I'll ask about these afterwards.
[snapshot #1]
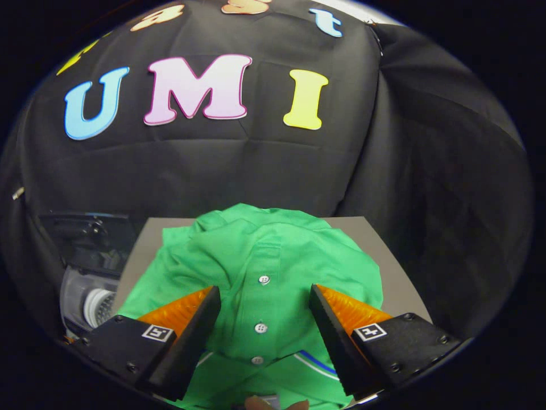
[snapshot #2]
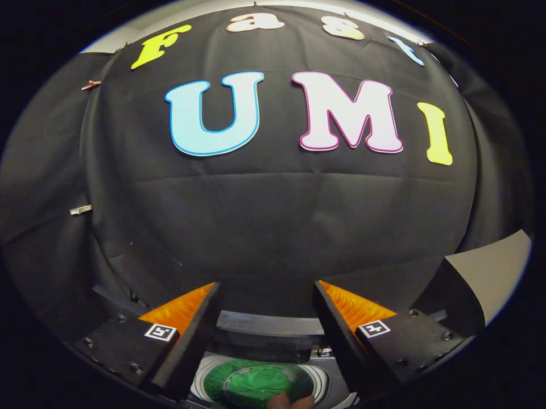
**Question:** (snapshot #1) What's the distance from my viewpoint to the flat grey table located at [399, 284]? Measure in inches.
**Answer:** 6.9 in

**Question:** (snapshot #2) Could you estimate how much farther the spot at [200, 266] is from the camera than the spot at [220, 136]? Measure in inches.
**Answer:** 3.8 in

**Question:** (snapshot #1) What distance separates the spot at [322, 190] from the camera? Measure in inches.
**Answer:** 33.6 in

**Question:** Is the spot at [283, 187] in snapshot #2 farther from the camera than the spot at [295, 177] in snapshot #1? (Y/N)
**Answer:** N

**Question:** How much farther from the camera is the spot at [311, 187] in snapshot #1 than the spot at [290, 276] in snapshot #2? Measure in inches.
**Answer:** 9.8 in

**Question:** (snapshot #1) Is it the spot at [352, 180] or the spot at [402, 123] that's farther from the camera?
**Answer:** the spot at [352, 180]

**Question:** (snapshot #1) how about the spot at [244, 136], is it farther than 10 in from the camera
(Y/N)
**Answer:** Y

